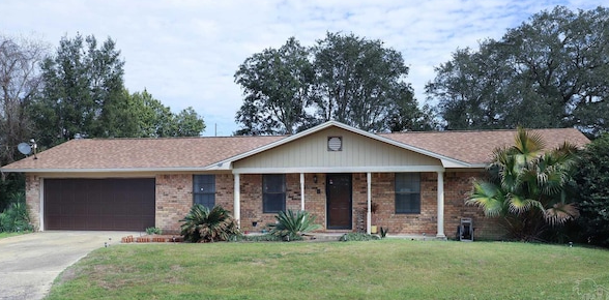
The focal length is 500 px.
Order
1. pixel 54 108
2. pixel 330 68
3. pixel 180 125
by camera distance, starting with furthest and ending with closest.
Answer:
1. pixel 180 125
2. pixel 330 68
3. pixel 54 108

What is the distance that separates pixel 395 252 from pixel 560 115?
965 inches

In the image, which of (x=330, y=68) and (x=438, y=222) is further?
(x=330, y=68)

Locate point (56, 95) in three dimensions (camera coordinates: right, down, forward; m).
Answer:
(-14.68, -3.22, 29.35)

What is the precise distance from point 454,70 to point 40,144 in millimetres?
27760

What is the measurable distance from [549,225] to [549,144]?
3656 mm

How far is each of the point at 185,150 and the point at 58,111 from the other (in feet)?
50.6

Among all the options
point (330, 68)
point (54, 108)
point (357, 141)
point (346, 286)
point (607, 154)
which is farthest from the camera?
point (330, 68)

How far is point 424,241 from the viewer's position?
13715 mm

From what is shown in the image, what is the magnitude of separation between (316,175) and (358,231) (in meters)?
2.26

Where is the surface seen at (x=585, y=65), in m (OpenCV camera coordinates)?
(17.49, -5.25, 31.20)

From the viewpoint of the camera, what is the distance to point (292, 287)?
8.94 m

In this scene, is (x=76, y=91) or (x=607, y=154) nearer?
(x=607, y=154)

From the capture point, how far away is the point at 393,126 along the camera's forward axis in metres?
38.7

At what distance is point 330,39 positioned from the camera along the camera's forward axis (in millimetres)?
39711

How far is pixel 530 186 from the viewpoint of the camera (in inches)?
543

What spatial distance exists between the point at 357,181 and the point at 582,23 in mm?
23029

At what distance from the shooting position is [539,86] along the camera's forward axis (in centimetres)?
3272

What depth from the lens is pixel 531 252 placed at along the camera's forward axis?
11579 millimetres

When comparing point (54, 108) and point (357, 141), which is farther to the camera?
point (54, 108)

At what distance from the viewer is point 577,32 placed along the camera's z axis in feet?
102

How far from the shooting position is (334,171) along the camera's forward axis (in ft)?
50.6

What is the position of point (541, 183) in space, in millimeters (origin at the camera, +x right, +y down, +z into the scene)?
(6408, 911, 13568)
